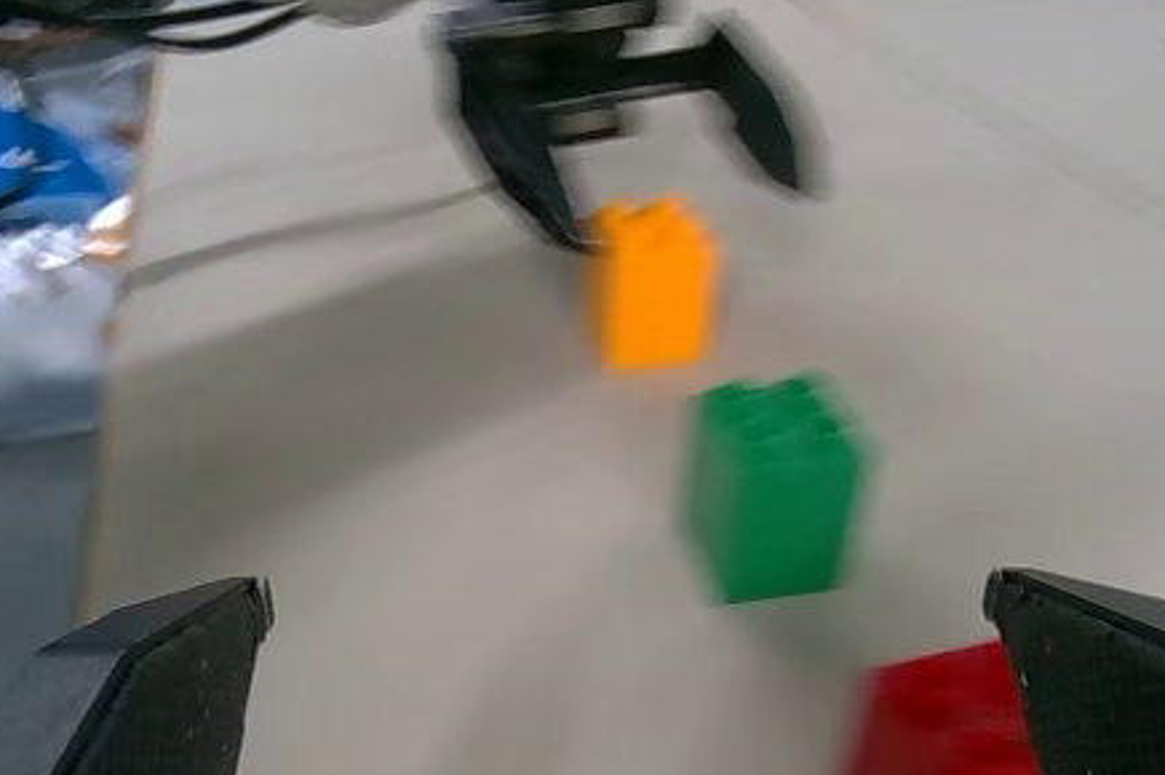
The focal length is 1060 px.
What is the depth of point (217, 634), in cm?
8.6
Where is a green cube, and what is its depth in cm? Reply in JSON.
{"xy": [776, 455], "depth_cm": 22.2}
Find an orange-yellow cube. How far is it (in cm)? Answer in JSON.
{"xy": [658, 255], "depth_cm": 30.2}
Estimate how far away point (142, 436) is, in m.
0.288
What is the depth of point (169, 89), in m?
0.512
